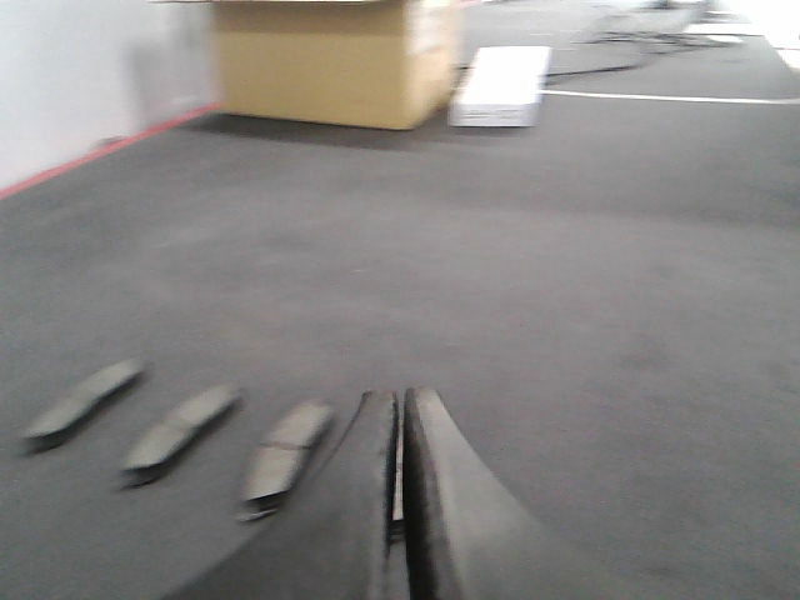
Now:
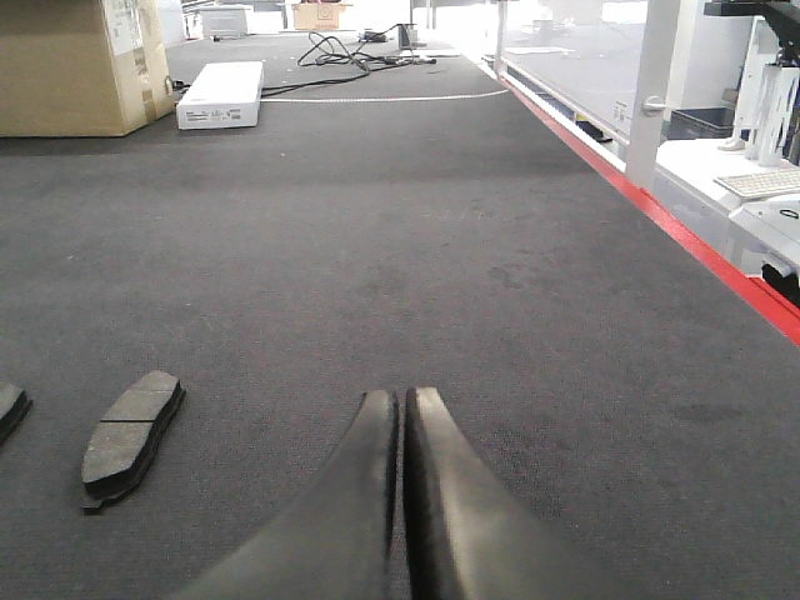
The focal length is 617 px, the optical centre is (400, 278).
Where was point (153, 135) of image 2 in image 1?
[432, 131]
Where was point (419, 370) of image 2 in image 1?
[667, 477]
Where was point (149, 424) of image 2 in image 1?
hidden
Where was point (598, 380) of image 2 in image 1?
out of view
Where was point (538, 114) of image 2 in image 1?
out of view
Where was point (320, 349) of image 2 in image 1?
[569, 425]
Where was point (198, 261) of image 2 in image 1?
[463, 293]
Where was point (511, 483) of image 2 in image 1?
out of view
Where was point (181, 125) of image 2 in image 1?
[459, 122]
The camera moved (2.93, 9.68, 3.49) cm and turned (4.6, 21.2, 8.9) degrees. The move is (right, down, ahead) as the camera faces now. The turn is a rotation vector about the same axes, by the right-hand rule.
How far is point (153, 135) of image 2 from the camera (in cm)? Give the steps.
In image 1: (432, 131)
Lens distortion: small
Corrected for the turn = (432, 131) rotated by (-4.6, -21.2, -8.9) degrees = (178, 191)
Shift in y = 191 - 135 = 56 px
Pixels from centre = 191 - 278 = -87 px
Depth = (focal length * move down - pixels from centre * move ahead) / shift = (617 * 9.68 - (-87) * 3.49) / 56 = (5972.56 - (-303.63)) / 56 = 6276.19 / 56 = 112.1 cm
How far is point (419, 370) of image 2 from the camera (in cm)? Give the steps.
In image 1: (667, 477)
Lens distortion: small
Corrected for the turn = (667, 477) rotated by (-4.6, -21.2, -8.9) degrees = (457, 488)
Shift in y = 488 - 370 = 118 px
Pixels from centre = 488 - 278 = 210 px
Depth = (focal length * move down - pixels from centre * move ahead) / shift = (617 * 9.68 - 210 * 3.49) / 118 = (5972.56 - 732.9) / 118 = 5239.66 / 118 = 44.4 cm
